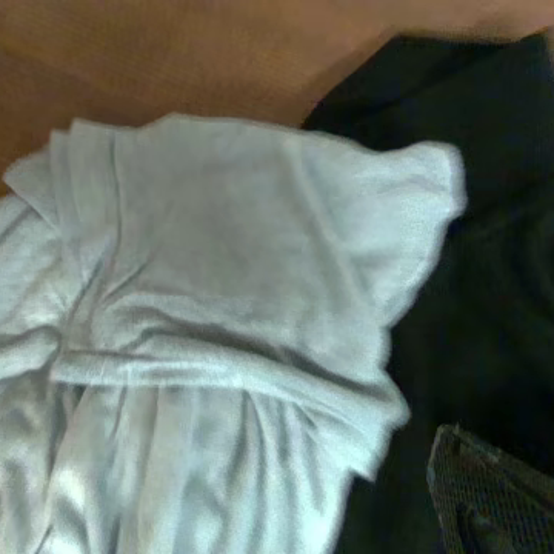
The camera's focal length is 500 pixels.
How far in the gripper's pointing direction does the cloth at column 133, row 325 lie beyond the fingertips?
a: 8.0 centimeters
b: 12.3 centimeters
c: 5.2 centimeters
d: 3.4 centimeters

a

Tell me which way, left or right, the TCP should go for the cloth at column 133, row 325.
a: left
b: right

a

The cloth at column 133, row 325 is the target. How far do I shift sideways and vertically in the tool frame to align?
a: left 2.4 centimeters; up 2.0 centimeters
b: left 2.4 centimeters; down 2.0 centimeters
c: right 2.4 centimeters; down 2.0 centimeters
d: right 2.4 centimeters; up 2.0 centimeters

b

